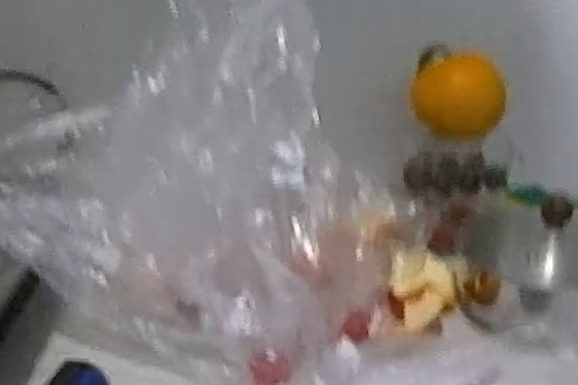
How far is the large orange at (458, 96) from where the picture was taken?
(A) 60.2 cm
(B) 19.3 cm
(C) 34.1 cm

A

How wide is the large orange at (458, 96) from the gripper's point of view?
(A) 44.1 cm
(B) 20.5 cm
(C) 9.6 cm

C

